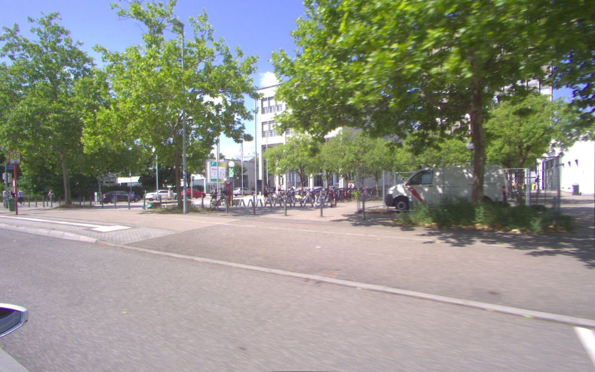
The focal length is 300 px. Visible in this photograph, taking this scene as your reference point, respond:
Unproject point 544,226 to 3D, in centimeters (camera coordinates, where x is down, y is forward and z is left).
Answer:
(84, 772, -627)

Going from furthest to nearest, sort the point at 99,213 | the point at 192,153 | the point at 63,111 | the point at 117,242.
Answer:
the point at 63,111 > the point at 192,153 > the point at 99,213 > the point at 117,242

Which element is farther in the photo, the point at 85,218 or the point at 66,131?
the point at 66,131

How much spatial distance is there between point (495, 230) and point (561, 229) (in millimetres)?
1666

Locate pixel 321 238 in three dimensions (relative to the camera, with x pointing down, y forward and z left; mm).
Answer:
(1141, 7652, -583)

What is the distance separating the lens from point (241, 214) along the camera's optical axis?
13.3 metres

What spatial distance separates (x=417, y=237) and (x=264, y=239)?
3769 mm

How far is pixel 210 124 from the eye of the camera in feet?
53.0

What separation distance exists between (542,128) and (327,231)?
14.8 metres

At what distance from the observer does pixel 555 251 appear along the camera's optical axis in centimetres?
592

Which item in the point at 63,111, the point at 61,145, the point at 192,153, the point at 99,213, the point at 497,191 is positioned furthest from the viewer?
the point at 61,145

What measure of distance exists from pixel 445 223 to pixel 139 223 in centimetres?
1004

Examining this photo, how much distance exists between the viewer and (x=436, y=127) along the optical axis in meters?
13.7

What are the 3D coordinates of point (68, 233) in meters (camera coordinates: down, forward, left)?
(1.22, 9.21, 6.94)

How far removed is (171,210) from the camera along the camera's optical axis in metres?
15.4

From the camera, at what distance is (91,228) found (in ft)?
31.6

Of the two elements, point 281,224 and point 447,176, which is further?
point 447,176

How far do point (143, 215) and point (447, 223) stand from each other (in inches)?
463

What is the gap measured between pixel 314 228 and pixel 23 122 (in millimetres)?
20154

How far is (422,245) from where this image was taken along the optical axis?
6.60 meters

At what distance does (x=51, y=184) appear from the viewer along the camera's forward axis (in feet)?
144

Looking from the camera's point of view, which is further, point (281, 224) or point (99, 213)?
point (99, 213)

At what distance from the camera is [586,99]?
956cm
